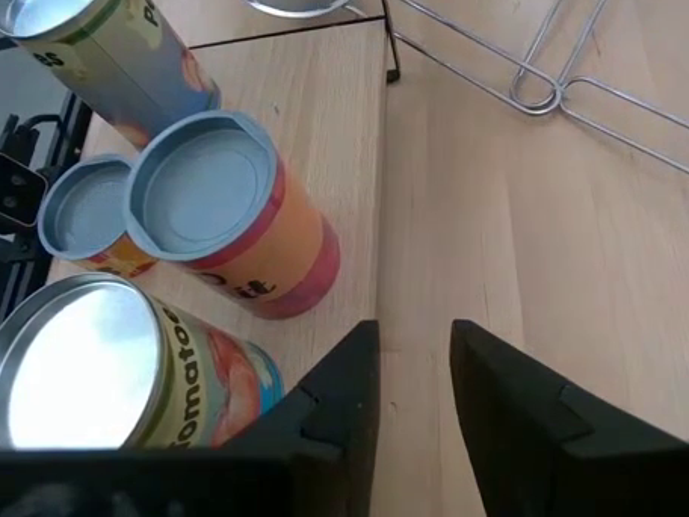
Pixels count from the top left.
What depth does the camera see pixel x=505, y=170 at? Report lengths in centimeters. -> 29.4 cm
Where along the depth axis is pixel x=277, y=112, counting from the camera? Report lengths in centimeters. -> 30.5 cm
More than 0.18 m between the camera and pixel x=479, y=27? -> Yes
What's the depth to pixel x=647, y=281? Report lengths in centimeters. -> 24.6 cm
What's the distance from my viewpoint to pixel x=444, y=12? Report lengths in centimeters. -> 35.7 cm
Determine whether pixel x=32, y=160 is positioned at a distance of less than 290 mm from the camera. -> No
